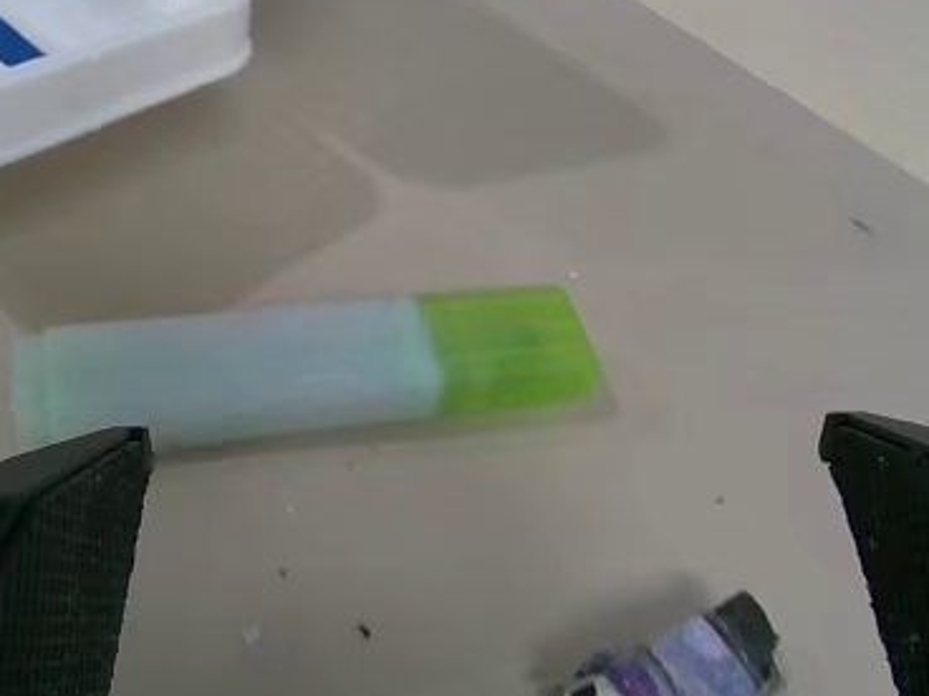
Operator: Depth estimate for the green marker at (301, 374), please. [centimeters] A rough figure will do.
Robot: 18 cm, roughly.
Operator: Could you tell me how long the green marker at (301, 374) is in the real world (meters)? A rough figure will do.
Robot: 0.11 m end to end.
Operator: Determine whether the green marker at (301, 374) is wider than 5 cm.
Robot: No.
